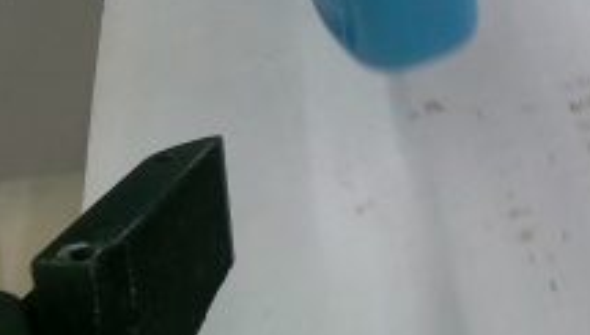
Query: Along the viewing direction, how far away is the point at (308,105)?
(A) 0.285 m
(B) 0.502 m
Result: A
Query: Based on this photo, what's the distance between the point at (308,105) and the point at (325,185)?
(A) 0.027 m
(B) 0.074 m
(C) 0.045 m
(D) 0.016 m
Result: C
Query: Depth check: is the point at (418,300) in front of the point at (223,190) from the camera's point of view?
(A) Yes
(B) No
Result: B
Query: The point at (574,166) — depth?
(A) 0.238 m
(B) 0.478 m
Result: A
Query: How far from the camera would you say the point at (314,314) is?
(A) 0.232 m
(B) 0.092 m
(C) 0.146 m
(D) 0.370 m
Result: A
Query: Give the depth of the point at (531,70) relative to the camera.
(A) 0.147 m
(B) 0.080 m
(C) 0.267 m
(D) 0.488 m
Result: C
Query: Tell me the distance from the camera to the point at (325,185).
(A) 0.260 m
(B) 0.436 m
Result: A
